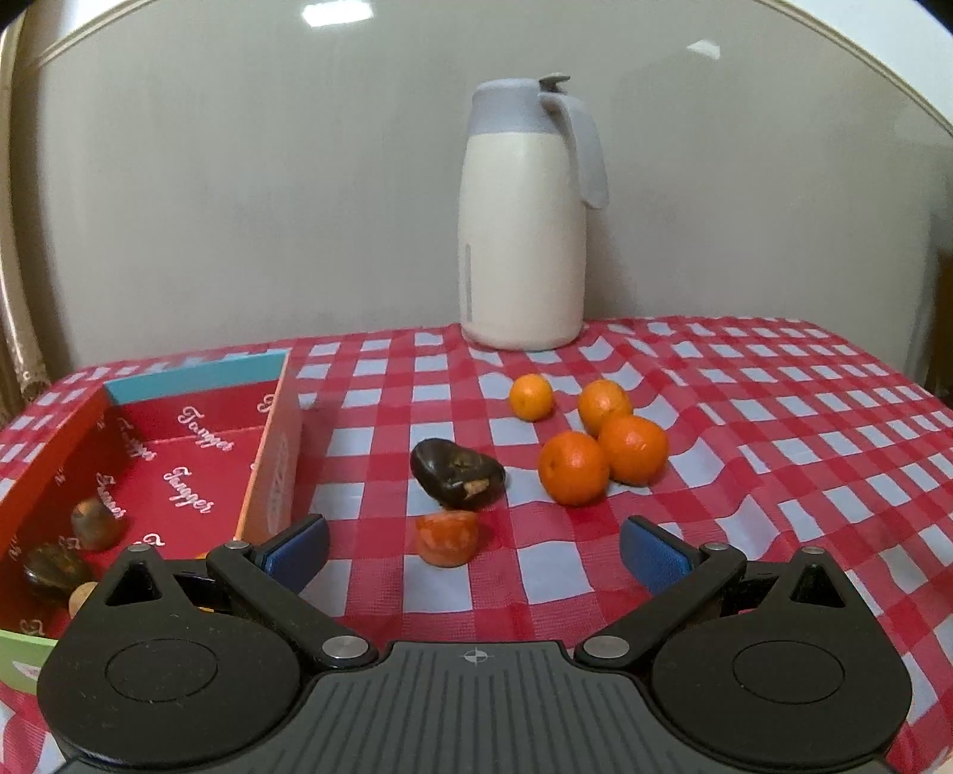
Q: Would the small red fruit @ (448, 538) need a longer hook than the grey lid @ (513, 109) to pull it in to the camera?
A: No
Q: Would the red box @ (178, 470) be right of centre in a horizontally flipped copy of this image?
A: Yes
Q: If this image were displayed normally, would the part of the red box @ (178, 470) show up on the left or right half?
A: Left
